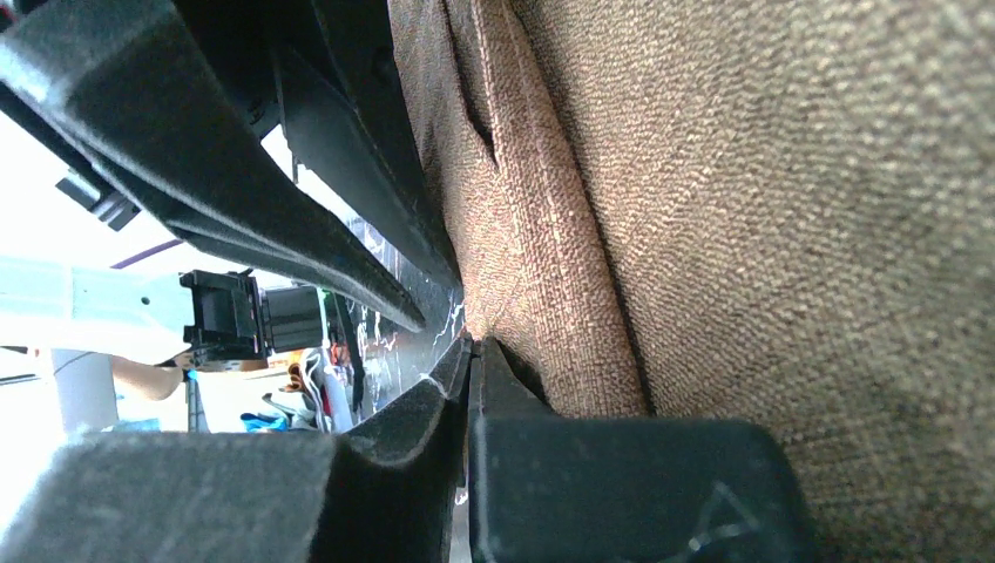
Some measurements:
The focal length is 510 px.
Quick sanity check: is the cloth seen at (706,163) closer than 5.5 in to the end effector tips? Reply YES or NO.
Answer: YES
